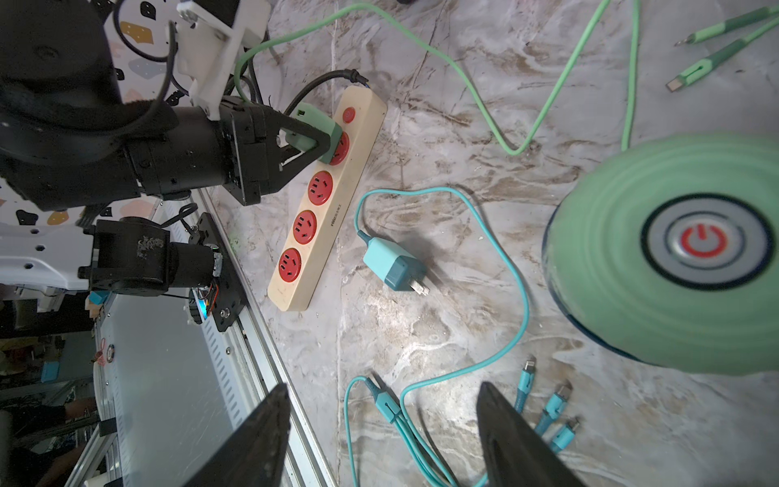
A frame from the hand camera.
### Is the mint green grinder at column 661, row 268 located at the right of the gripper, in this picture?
yes

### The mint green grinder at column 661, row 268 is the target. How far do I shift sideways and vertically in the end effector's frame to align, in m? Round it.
Go 0.09 meters right and 0.04 meters up.

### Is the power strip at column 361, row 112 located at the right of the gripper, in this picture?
no

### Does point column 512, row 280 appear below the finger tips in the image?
No.

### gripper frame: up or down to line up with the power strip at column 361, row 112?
In the gripper's frame, the vertical direction toward the power strip at column 361, row 112 is up.

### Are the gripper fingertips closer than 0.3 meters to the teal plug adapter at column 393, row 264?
yes

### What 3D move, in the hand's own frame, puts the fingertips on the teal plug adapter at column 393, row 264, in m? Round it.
Go 0.01 meters right, 0.03 meters down and 0.13 meters forward.

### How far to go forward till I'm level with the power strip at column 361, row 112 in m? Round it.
0.25 meters along the approach axis.

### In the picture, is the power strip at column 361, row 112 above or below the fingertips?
In the picture, the power strip at column 361, row 112 is above the fingertips.

